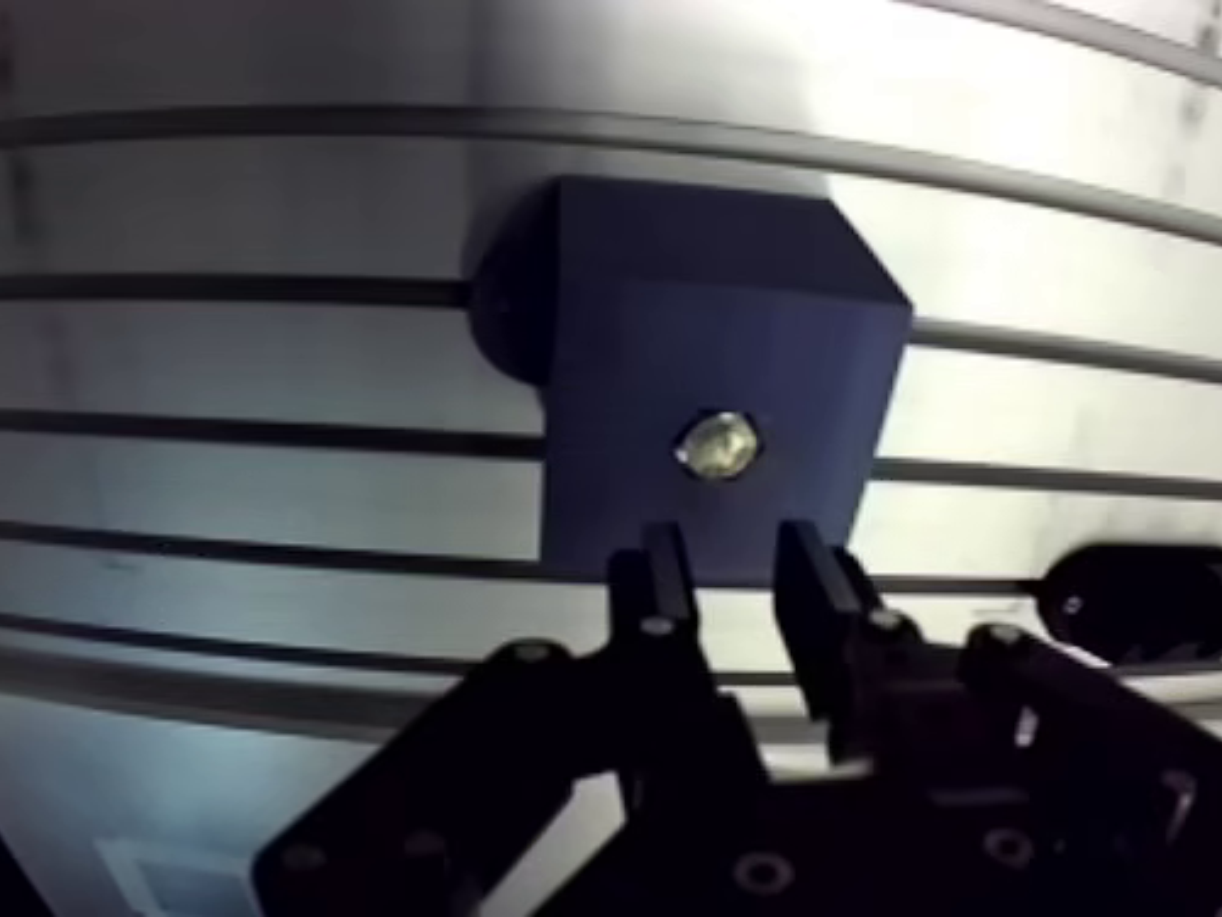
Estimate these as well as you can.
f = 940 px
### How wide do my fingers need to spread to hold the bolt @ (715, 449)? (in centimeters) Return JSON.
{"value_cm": 1.8}

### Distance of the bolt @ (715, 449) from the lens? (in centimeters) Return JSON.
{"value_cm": 20.2}

